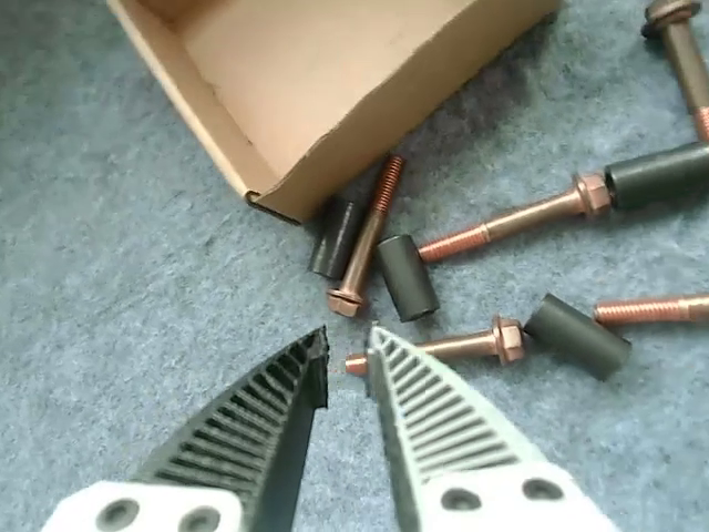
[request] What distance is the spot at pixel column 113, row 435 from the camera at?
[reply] In this image, the depth of the spot at pixel column 113, row 435 is roughly 10.3 inches.
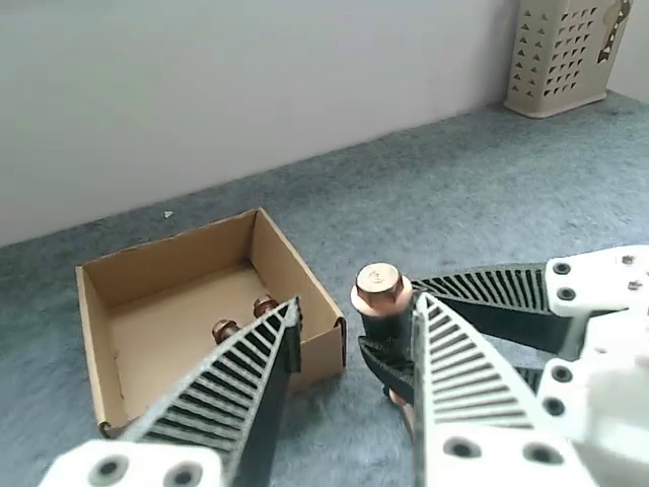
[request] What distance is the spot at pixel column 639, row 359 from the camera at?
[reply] In this image, the depth of the spot at pixel column 639, row 359 is roughly 4.6 inches.
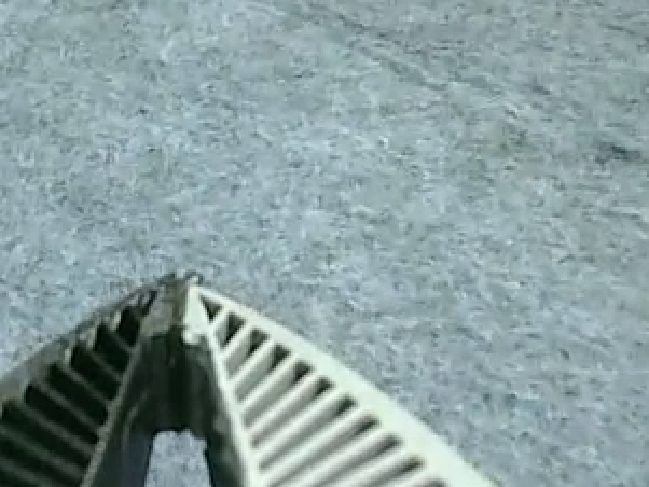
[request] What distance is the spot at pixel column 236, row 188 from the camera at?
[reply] In this image, the depth of the spot at pixel column 236, row 188 is roughly 8.9 inches.
